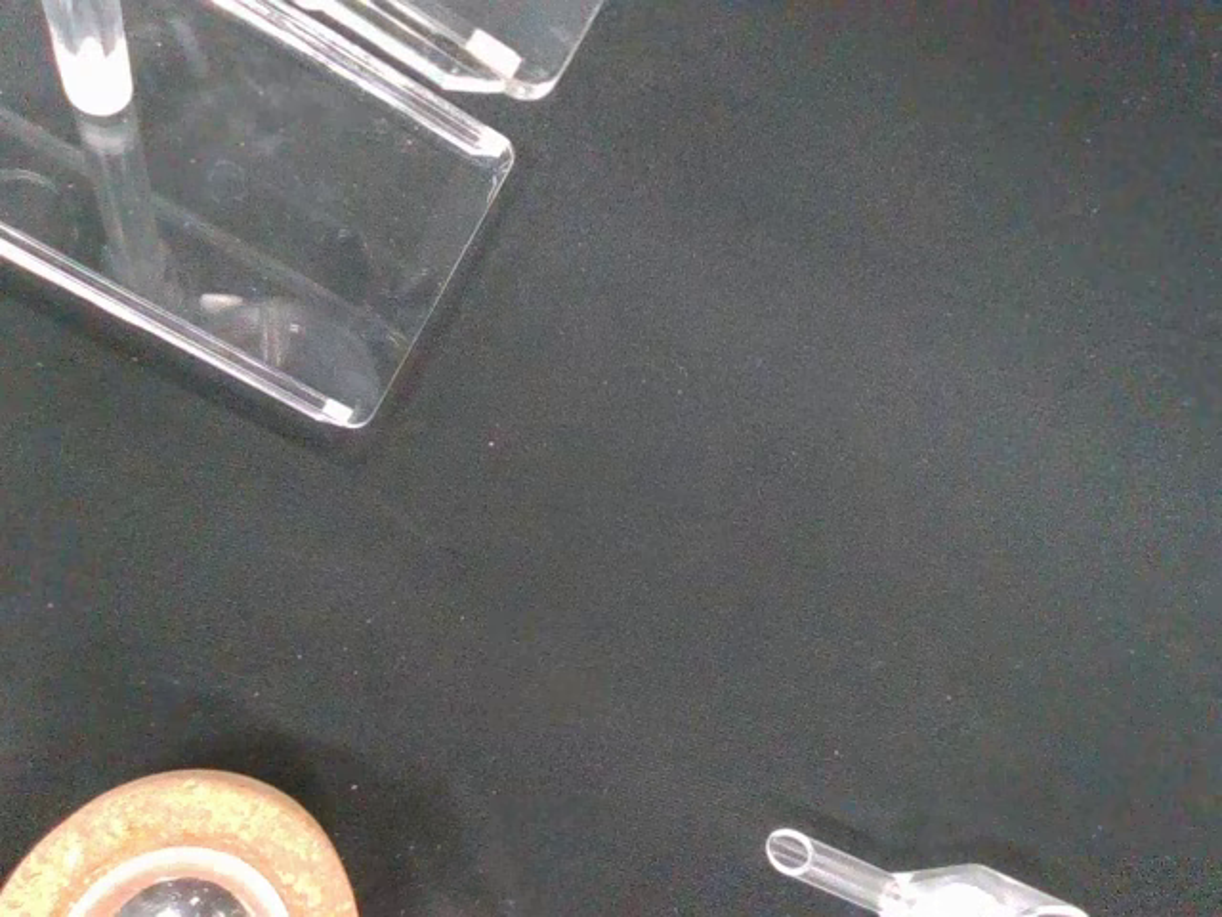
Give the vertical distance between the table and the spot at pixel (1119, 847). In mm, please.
Its height is 0 millimeters.

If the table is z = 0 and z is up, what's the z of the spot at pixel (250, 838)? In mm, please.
It's 27 millimeters up.

